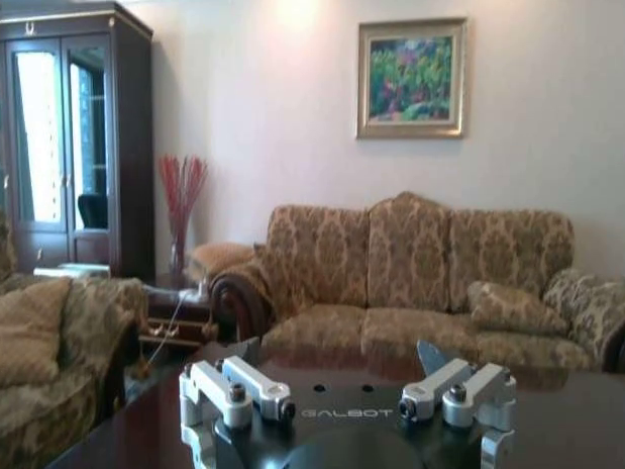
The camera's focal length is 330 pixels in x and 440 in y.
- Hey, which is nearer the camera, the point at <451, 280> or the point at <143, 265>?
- the point at <451, 280>
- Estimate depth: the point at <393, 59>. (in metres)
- 2.49 m
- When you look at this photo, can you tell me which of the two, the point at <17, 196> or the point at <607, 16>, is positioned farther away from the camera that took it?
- the point at <17, 196>
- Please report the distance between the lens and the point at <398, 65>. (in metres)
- 2.49 m
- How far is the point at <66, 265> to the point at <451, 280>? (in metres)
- 2.77 m
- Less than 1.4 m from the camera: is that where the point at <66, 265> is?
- no
